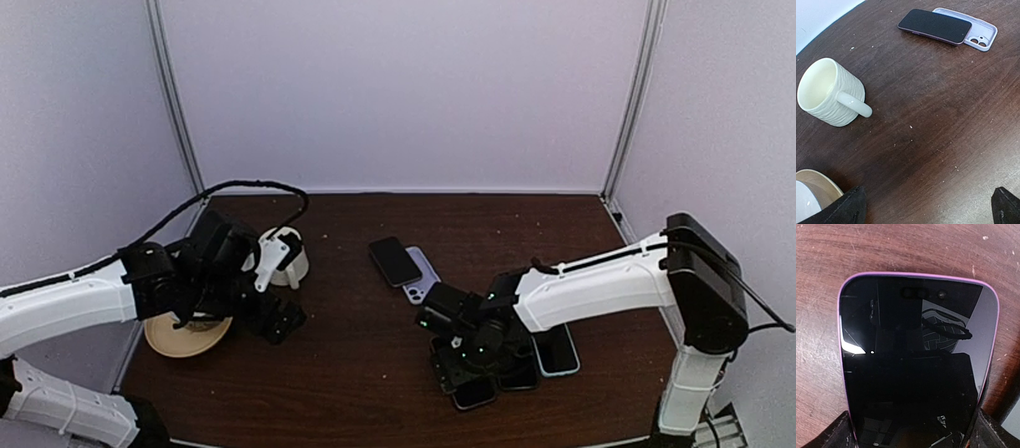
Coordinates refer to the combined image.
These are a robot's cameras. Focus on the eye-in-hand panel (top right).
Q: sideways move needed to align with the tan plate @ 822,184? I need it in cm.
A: Left: 18.2 centimetres
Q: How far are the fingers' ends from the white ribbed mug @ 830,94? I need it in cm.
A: 18.5 centimetres
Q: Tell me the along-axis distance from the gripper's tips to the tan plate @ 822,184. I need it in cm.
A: 8.0 centimetres
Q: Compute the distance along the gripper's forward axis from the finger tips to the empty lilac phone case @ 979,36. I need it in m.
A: 0.259 metres
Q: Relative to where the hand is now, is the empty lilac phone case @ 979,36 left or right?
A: Right
